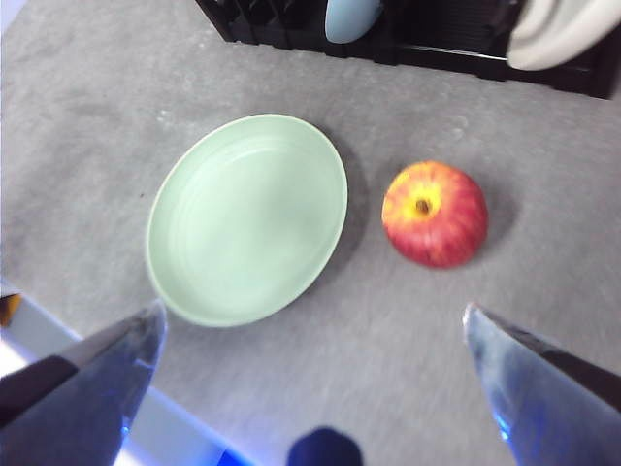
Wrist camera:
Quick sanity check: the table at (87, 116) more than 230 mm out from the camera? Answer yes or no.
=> Yes
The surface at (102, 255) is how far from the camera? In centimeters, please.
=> Roughly 46.1 cm.
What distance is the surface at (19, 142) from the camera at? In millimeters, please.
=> 590 mm from the camera.
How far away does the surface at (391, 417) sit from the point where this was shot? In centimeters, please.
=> Its depth is about 30.6 cm.
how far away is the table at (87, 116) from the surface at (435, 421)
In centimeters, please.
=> 52.8 cm or so.
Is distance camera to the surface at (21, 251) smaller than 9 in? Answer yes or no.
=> No
